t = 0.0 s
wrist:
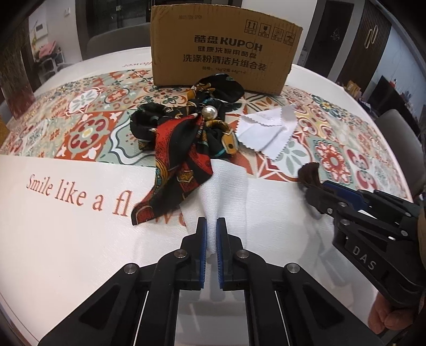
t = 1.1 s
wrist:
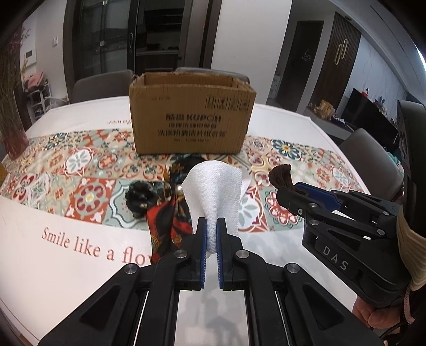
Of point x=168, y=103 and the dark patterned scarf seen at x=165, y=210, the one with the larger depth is point x=168, y=103.
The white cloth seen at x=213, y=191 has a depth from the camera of 12.9 centimetres.
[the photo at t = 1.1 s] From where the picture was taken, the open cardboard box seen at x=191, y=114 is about 27.8 centimetres away.
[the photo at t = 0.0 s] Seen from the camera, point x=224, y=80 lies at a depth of 17.3 centimetres.
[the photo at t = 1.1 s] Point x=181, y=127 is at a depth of 29.4 centimetres.
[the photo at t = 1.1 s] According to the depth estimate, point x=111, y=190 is 26.0 centimetres from the camera.
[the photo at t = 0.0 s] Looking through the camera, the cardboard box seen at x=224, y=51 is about 18.9 centimetres away.
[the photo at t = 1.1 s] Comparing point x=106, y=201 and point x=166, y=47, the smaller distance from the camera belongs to point x=106, y=201.
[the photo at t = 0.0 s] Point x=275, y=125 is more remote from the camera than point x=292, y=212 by 5.7 centimetres.
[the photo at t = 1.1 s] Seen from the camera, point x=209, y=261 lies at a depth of 20.8 centimetres.
